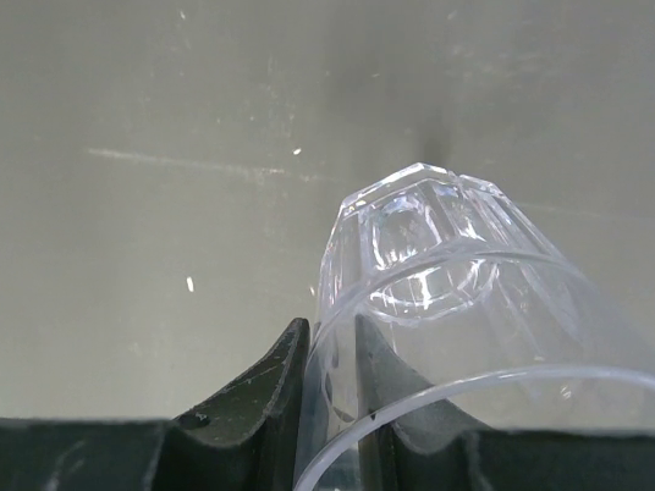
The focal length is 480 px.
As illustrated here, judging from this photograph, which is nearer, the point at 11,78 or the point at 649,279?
the point at 11,78

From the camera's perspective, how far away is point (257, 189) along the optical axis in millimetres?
212

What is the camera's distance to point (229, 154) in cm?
20.4

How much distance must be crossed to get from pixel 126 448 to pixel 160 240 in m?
0.21

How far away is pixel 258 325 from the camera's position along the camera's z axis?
9.85 inches

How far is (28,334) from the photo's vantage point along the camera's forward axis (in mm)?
261

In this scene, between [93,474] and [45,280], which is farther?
[45,280]

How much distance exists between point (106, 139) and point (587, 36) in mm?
192

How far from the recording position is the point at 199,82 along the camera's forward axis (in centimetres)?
19.0

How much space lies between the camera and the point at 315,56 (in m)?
0.18

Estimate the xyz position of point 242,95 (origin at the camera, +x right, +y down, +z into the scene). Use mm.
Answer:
(-33, -59, 192)

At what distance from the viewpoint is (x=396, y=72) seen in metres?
0.18

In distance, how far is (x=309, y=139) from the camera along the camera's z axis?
199mm

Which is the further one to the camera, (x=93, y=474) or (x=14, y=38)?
(x=14, y=38)

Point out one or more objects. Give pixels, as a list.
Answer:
- clear faceted glass tumbler (444, 260)

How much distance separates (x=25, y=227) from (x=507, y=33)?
0.738ft

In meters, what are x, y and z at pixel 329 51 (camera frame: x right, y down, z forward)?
(0.001, -0.072, 0.181)

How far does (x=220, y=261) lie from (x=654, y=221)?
200 millimetres
